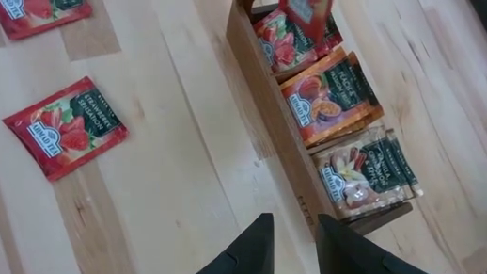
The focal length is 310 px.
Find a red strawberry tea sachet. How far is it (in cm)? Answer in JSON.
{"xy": [68, 128], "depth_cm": 26.0}
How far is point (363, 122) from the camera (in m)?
0.270
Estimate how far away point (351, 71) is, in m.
0.268
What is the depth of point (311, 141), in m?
0.281
